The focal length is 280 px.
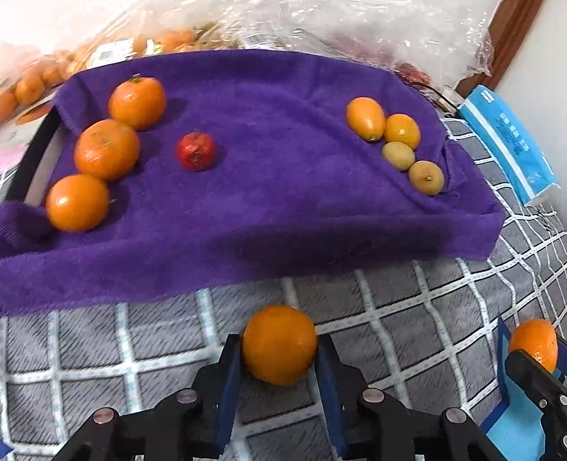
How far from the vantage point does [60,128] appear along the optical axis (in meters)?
0.153

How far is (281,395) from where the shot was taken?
10.9 cm

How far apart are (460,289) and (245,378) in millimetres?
146

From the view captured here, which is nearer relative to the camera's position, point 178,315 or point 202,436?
point 202,436

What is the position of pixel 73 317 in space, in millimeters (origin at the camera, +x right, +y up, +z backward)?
(-105, -39, -106)

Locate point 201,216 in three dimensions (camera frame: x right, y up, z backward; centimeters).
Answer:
(-4.4, 0.8, -14.7)

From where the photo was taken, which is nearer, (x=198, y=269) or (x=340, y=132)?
(x=198, y=269)

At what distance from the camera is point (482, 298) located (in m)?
0.154

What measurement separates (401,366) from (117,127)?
0.684 ft

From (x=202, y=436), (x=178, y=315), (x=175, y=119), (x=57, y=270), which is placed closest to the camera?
(x=202, y=436)

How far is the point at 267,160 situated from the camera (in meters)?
0.181

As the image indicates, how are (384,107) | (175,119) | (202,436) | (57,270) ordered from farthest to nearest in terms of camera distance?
(384,107), (175,119), (57,270), (202,436)

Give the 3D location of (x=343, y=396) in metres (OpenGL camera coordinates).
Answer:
(0.019, -0.049, -0.073)

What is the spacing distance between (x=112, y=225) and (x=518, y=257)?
0.305m

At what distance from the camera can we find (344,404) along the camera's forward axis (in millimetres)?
69

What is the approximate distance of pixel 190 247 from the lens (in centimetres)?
10.6

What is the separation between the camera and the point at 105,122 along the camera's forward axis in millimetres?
137

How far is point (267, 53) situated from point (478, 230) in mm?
227

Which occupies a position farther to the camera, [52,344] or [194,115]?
[194,115]

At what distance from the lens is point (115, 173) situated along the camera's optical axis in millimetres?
141

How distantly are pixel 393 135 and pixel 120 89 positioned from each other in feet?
0.683

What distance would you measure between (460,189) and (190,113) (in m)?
0.218

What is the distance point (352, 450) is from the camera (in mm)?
57
